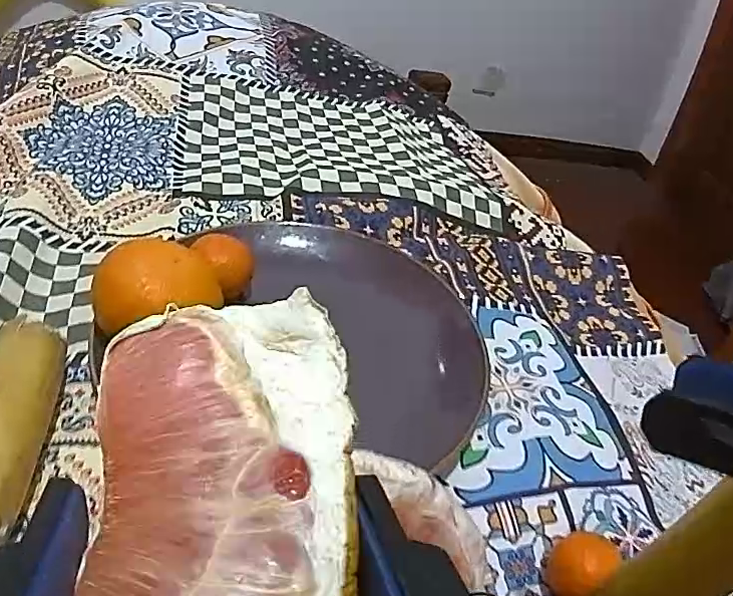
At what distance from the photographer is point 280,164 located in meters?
0.477

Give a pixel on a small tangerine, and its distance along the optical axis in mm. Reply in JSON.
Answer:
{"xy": [228, 262], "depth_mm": 312}

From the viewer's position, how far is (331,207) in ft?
1.381

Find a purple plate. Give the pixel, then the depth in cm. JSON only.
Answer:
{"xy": [406, 342], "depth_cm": 32.7}

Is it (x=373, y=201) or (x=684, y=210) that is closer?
(x=373, y=201)

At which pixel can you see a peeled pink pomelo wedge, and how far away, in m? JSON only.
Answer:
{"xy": [216, 543], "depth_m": 0.093}

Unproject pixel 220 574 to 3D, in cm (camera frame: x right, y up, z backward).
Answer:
(-2.2, -4.4, -8.9)

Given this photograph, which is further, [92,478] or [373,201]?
[373,201]

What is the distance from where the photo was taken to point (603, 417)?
1.097 feet

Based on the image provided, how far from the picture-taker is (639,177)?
228.7 centimetres

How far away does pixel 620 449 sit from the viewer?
12.59 inches

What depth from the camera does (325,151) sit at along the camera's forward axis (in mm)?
510

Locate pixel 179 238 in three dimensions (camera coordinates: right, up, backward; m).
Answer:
(-0.107, 0.035, -0.344)

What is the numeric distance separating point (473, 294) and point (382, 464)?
19.3 cm

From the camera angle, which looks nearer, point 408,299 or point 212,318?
point 212,318

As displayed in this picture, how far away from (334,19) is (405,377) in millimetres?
1409

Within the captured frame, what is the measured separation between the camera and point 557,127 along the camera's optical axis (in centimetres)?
206.7

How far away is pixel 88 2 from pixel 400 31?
817mm

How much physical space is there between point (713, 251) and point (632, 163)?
0.531 meters

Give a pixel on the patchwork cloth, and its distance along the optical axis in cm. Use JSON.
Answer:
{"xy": [115, 141], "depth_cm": 44.5}

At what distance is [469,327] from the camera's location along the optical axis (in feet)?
1.068

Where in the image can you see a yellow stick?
(707, 563)
